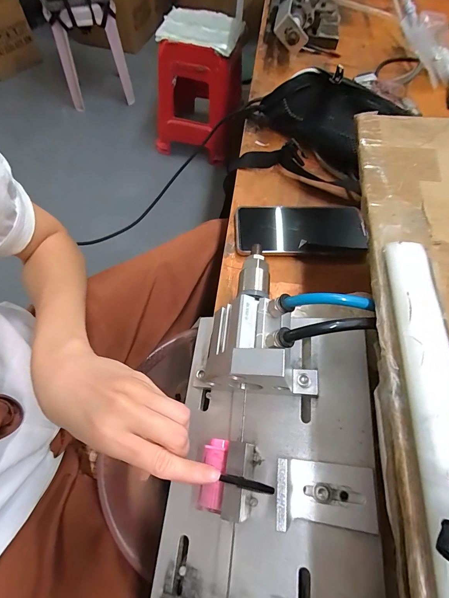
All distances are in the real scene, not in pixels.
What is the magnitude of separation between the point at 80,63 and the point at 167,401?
2.383 metres

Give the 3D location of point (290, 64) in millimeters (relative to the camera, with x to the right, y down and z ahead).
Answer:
(136, -489, 629)

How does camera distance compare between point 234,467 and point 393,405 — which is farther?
point 234,467

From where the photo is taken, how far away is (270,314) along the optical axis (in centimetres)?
23.9

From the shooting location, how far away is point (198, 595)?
218mm

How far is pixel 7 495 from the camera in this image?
30.9cm

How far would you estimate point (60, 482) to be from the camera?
1.288ft

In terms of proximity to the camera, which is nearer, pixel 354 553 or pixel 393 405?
pixel 393 405

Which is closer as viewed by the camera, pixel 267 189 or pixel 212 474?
pixel 212 474

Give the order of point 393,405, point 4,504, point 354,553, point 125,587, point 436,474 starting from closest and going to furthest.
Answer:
point 436,474 < point 393,405 < point 354,553 < point 4,504 < point 125,587

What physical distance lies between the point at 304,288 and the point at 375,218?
16.2 cm

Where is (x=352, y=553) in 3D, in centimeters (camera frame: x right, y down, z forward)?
(8.5, 16.9, 20.5)

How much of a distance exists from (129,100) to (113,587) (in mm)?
2220

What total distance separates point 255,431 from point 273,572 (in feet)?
0.293

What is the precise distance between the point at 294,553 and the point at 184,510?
8.6 centimetres

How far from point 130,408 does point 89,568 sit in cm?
30.1

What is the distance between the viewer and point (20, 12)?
1835 millimetres

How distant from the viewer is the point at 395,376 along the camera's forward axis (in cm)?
17.8

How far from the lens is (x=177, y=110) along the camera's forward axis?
75.47 inches

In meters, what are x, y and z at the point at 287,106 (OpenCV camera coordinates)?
(0.093, -0.287, 0.450)

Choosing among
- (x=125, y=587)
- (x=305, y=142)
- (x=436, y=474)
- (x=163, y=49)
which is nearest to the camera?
(x=436, y=474)

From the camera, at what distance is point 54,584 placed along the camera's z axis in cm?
33.4

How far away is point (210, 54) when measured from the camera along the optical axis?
3.924ft
